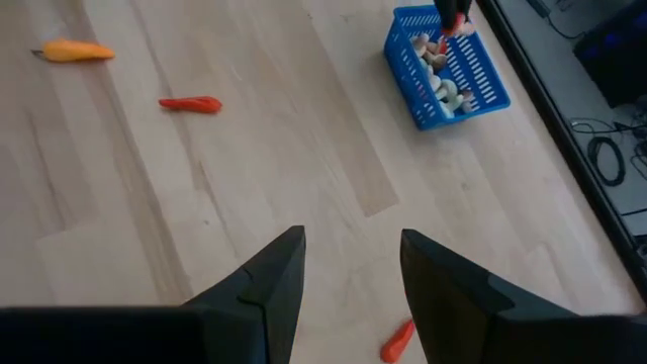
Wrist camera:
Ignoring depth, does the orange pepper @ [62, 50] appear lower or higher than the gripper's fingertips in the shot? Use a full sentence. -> In the shot, the orange pepper @ [62, 50] appears higher than the gripper's fingertips.
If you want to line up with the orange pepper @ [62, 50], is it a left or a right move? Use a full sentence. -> From the hand's current position, the orange pepper @ [62, 50] is to the left.
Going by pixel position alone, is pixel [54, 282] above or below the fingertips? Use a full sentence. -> In the image, pixel [54, 282] is below the fingertips.
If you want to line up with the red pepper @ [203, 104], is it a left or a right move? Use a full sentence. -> From the hand's current position, the red pepper @ [203, 104] is to the left.
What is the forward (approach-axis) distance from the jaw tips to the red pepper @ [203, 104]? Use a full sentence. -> Depth-wise, along the approach, the red pepper @ [203, 104] lies in front of the fingers by 24 centimeters.
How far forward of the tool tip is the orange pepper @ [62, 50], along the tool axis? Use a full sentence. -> Only counting the approach direction, the orange pepper @ [62, 50] is forward of the fingertip plane by 22 centimeters.
